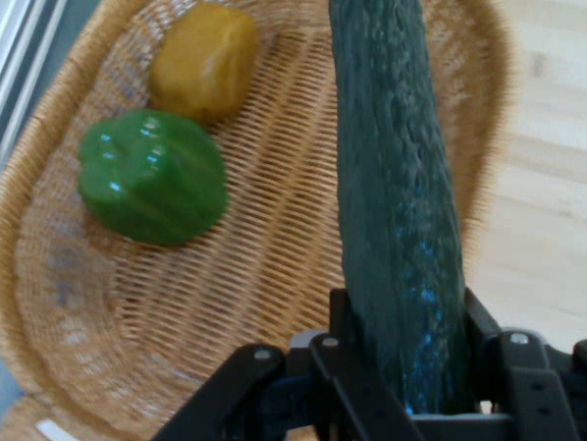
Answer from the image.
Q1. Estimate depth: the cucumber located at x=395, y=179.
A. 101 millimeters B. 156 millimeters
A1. B

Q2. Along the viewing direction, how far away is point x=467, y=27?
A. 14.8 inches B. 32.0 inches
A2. A

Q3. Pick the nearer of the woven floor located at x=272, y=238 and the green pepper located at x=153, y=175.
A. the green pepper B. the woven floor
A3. A

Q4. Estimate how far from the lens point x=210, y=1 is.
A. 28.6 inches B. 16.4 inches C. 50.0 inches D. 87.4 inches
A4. B

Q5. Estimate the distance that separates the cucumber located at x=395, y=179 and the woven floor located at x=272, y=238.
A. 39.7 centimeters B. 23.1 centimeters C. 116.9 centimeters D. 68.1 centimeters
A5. B

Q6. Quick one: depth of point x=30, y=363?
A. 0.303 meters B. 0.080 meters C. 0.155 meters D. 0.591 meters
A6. A

